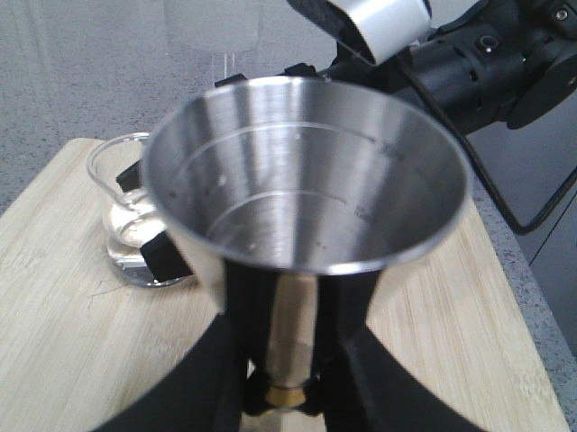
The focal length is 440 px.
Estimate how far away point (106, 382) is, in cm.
17.9
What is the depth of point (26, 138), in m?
0.33
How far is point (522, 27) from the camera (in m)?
0.23
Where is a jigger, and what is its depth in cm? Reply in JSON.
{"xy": [293, 188], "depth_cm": 11.2}
